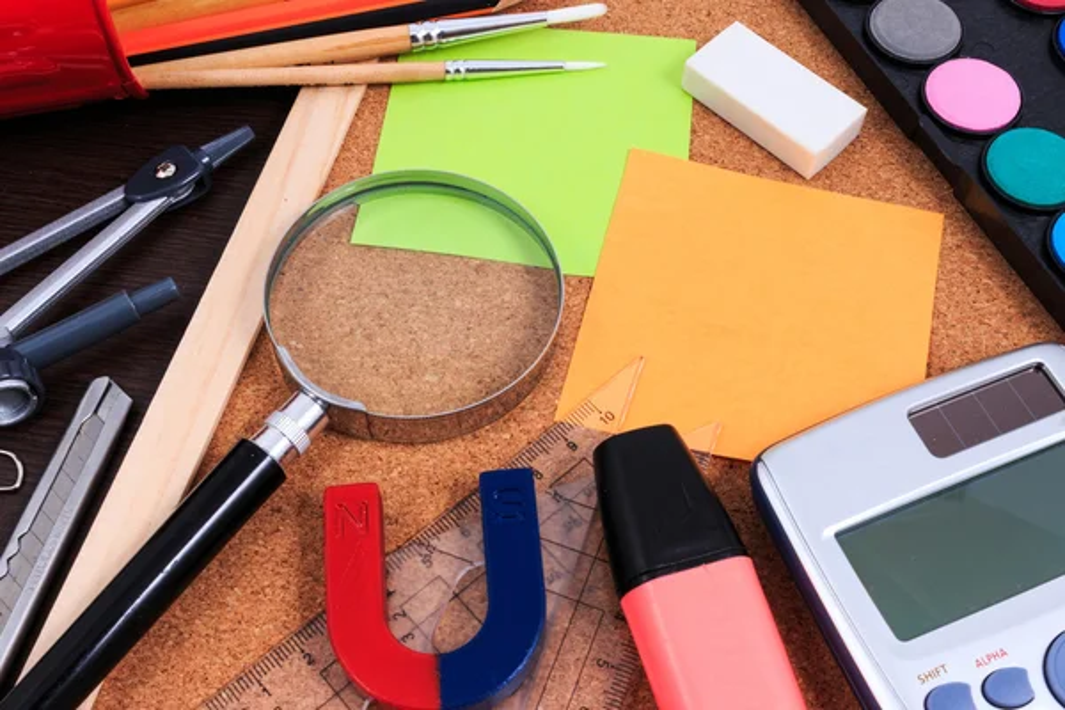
(1) The black highlighter cap and the spot at <426, 75>: which is further from the camera?
Solution: The spot at <426, 75>, by depth.
(2) Please report the distance between the lens and the green sticky note at pixel <533, 141>.
Solution: 36.1 centimetres, roughly.
(3) If I'm looking through this camera, how far away is the orange sticky note at pixel <755, 300>?
Solution: 34.1 centimetres from the camera.
